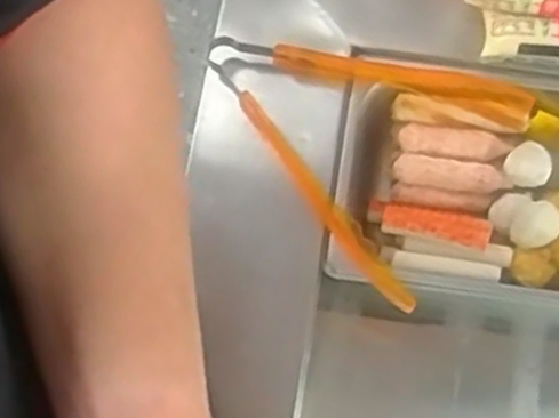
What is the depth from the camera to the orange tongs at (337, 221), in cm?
63.0
